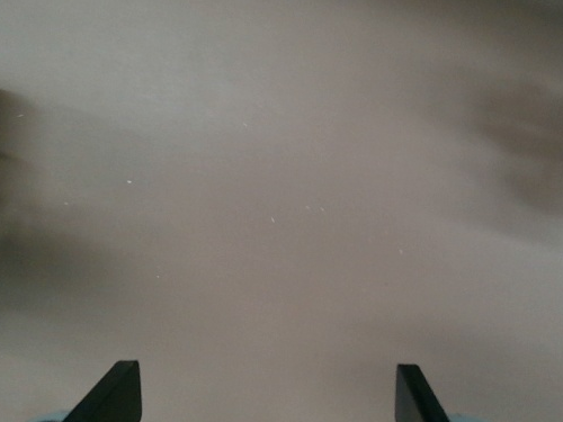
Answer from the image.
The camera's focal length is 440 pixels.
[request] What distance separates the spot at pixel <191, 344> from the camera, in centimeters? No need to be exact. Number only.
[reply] 67
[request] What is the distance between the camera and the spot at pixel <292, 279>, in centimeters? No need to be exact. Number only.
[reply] 65
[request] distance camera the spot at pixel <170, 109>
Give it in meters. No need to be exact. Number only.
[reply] 0.64
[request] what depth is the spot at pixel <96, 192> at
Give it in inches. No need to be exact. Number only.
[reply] 26
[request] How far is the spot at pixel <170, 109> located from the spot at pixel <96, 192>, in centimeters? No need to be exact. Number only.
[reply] 17
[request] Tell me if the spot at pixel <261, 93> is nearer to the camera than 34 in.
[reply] yes
